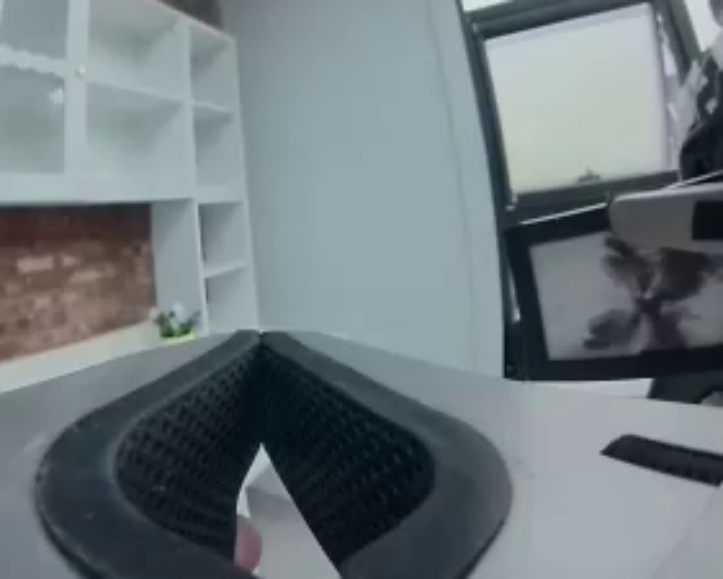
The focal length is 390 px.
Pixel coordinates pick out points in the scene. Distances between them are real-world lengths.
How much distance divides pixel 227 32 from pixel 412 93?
1.008 m

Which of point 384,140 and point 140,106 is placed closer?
point 140,106

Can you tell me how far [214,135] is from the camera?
135.5cm

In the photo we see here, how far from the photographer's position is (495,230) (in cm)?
144.8

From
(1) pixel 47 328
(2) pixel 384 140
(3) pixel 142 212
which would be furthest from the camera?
(2) pixel 384 140

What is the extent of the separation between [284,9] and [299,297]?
133.1 centimetres

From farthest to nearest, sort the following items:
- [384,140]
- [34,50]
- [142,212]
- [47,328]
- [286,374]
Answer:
1. [384,140]
2. [142,212]
3. [47,328]
4. [34,50]
5. [286,374]

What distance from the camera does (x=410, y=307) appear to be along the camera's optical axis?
5.269 ft

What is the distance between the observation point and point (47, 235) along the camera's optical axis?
0.934 meters

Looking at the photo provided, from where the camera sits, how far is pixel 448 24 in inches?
50.44

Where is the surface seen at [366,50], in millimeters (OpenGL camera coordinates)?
(66, 944, -1393)

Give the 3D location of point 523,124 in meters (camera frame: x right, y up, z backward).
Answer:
(0.746, 0.666, -1.634)

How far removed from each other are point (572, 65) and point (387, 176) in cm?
98.3

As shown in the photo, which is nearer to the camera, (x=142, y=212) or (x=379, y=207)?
(x=142, y=212)

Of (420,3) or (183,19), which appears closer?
(183,19)

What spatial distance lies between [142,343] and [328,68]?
1301 mm

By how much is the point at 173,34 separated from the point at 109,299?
968 millimetres

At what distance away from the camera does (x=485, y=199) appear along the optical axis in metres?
1.424

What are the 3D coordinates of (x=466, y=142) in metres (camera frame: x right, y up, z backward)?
(0.405, 0.507, -1.388)

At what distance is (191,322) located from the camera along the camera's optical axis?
4.035 feet

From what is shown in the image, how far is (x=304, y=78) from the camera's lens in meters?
1.497

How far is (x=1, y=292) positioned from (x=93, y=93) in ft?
2.115

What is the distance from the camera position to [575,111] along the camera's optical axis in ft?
5.131
